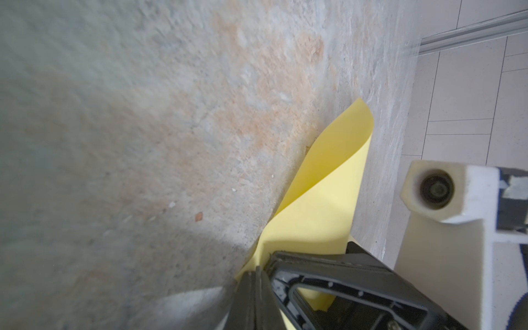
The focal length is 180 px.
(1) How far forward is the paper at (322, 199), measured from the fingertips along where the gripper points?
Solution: 2.4 cm
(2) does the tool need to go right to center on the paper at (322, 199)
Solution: Yep
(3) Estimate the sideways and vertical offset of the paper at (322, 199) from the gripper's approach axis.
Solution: 3.7 cm right; 2.8 cm up
